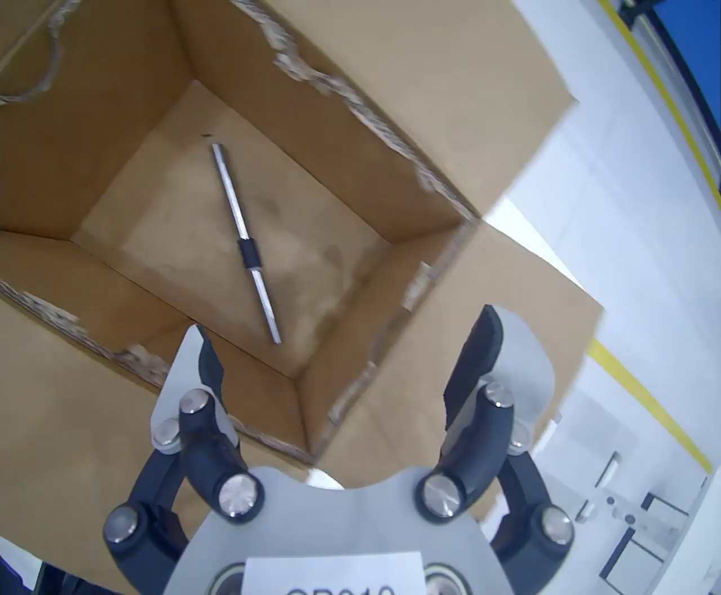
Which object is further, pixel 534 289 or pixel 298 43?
pixel 534 289

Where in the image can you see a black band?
(251, 254)

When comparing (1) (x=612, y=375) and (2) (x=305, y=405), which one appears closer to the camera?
(2) (x=305, y=405)

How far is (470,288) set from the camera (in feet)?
0.71

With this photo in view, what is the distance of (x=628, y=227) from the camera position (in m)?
1.39

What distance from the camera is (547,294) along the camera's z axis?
22.4cm

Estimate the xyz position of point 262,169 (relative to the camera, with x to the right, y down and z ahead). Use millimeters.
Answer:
(-100, -151, 308)

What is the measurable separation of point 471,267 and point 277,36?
0.21m

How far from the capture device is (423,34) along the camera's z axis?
6.89 inches

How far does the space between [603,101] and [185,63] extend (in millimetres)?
2017

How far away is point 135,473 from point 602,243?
192.4cm

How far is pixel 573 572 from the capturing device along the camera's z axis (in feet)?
5.02

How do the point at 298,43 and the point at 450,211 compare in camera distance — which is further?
the point at 450,211

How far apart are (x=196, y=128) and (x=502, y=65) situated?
29.9cm

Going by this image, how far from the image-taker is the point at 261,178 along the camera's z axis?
30.9cm

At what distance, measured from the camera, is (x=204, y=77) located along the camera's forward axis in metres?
0.26

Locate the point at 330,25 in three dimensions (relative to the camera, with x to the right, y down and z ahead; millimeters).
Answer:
(-12, -181, 164)

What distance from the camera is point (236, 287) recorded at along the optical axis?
31.4 centimetres
